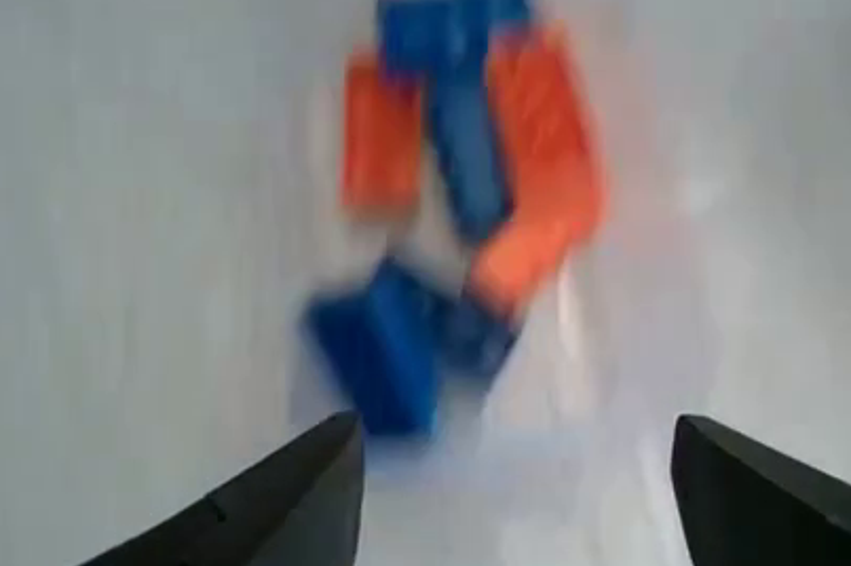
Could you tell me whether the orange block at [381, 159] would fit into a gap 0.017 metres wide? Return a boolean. false
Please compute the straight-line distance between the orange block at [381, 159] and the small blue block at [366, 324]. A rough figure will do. around 8 centimetres
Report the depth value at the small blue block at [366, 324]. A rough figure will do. around 24 centimetres
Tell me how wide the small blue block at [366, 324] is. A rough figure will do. around 4 centimetres
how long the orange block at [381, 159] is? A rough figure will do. around 6 centimetres
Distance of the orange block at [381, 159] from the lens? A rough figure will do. around 28 centimetres
